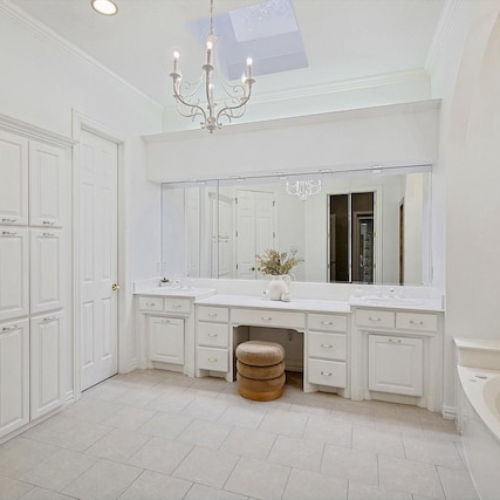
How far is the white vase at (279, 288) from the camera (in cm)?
361.2
